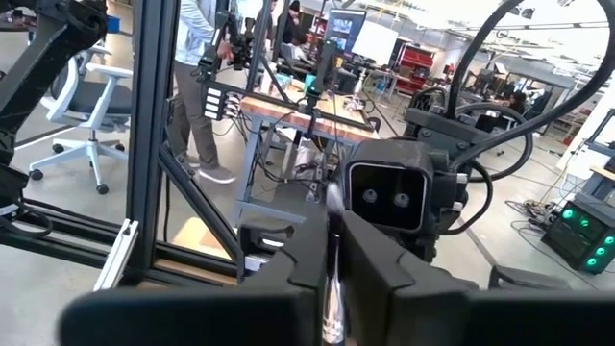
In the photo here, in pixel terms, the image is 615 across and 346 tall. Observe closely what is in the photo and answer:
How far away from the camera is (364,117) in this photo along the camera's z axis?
1.99m

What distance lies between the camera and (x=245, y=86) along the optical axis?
1792mm

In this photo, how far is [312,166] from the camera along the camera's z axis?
2.61 meters

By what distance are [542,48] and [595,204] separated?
8.997ft

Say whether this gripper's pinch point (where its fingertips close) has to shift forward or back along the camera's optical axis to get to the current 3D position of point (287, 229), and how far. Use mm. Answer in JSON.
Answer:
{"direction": "forward", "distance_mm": 108}

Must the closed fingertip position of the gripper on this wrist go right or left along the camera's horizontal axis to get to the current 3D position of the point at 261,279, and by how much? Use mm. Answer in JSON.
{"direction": "left", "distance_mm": 19}

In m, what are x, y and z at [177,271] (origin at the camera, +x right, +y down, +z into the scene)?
(-0.205, 0.161, 0.496)

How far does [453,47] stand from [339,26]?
10.731 feet

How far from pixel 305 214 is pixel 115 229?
1.58 meters

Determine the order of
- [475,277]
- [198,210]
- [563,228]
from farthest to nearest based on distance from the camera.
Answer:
1. [563,228]
2. [475,277]
3. [198,210]

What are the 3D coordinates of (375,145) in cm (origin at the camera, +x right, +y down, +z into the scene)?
(4.3, -1.6, 19.5)

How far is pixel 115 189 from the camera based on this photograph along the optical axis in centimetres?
200.6

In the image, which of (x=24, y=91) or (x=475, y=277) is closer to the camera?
(x=24, y=91)

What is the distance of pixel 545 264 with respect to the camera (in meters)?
2.61

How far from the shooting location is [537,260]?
8.625 feet

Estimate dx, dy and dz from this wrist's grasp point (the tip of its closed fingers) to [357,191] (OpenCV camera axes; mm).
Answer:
(20, -6, 77)

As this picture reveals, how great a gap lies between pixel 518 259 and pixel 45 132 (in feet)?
13.00

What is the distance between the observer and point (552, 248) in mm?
2910

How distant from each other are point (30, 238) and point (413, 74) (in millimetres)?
5599

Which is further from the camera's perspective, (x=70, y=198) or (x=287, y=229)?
(x=70, y=198)

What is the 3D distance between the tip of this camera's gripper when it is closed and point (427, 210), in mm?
93

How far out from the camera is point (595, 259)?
261.9cm

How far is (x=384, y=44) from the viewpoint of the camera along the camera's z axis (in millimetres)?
2001

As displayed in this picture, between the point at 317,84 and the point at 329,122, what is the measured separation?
236 millimetres

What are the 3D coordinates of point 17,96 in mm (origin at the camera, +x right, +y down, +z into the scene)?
(-404, -104, 434)

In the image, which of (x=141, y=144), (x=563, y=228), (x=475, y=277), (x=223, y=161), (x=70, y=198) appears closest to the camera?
(x=141, y=144)
